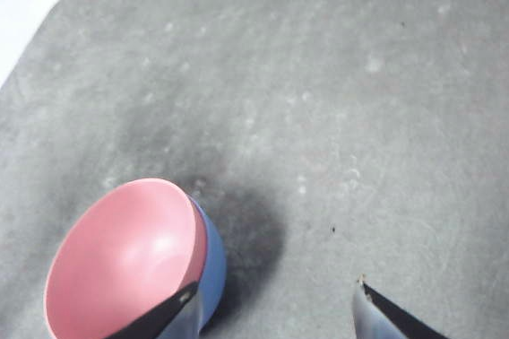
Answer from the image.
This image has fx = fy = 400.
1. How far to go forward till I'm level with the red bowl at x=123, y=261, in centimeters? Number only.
23.3
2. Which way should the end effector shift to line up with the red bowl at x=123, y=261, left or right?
left
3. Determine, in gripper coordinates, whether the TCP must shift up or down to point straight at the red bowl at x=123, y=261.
down
